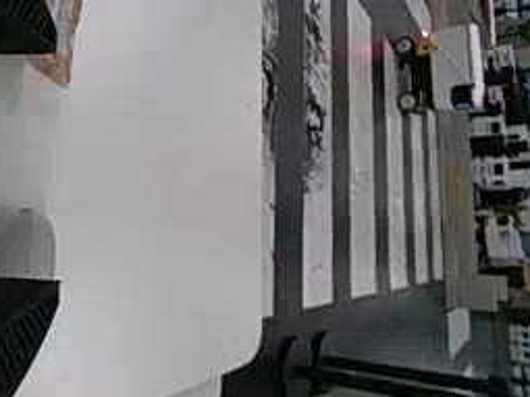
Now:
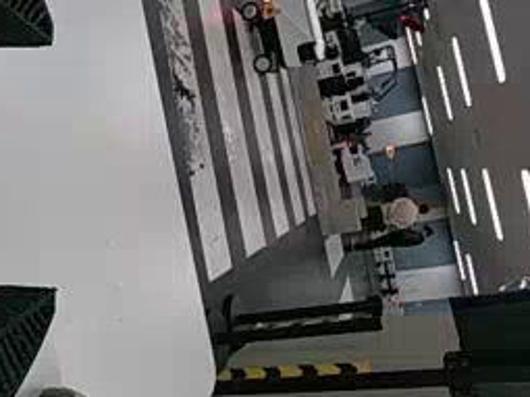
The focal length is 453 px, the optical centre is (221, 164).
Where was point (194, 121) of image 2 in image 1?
[320, 139]
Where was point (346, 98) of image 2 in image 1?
[502, 162]
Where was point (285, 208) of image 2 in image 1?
[406, 261]
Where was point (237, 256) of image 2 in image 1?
[340, 294]
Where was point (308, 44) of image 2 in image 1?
[464, 87]
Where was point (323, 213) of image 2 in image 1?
[451, 280]
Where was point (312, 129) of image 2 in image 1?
[455, 187]
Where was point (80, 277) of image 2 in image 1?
[105, 133]
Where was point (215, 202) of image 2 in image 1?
[326, 228]
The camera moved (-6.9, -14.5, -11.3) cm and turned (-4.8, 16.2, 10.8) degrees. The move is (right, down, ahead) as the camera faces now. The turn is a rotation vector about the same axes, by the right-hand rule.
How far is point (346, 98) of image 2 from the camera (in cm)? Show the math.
Same point in image 1: (502, 162)
Lens distortion: small
Corrected for the turn = (502, 162) rotated by (4.8, -16.2, -10.8) degrees = (342, 91)
Shift in y = 91 − 98 = -7 px, too small to triangulate
Depth ≈ 919.9 cm
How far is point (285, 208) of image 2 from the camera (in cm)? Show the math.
Same point in image 1: (406, 261)
Lens distortion: small
Corrected for the turn = (406, 261) rotated by (4.8, -16.2, -10.8) degrees = (278, 195)
Shift in y = 195 − 208 = -13 px
Pixels from centre = 195 − 164 = 31 px
Depth = (focal length × move down − pixels from centre × move ahead) / shift = (453 × (-14.5) − 31 × (-11.3)) / (-13) = (-6568.5 − (-350.3)) / (-13) = -6218.2 / (-13) = 478.3 cm
